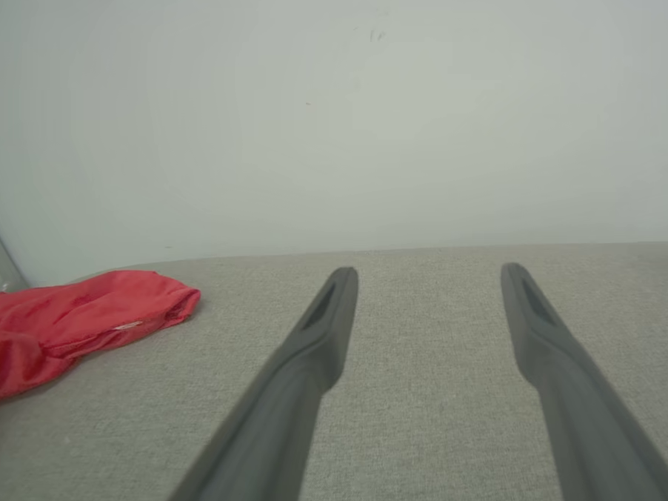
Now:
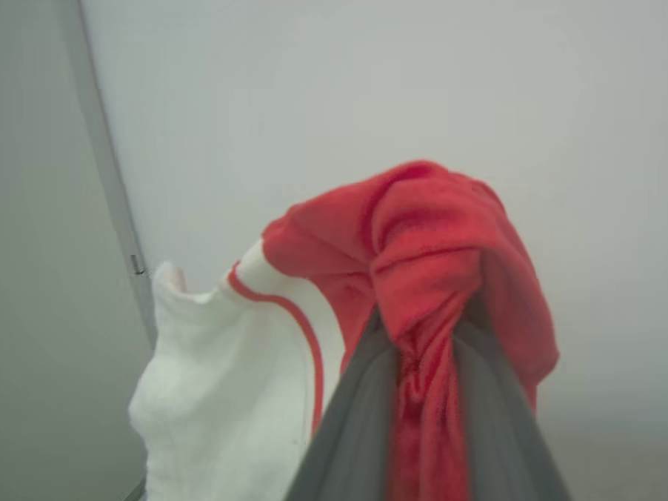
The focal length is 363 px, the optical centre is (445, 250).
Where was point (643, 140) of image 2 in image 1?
out of view
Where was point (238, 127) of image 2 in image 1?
out of view
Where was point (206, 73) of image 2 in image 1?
out of view
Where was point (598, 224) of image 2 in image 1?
[411, 54]
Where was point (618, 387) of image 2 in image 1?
[462, 217]
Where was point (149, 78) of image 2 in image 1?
out of view
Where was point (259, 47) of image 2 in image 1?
out of view
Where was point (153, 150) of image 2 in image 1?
out of view
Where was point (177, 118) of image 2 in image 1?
out of view
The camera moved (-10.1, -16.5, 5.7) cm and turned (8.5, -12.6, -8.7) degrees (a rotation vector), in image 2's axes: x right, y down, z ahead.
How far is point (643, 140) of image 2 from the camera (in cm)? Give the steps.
Same point in image 1: out of view, so can't triangulate
Depth ≈ 45.3 cm
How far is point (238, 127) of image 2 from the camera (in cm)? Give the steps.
Same point in image 1: out of view, so can't triangulate
Depth ≈ 52.2 cm
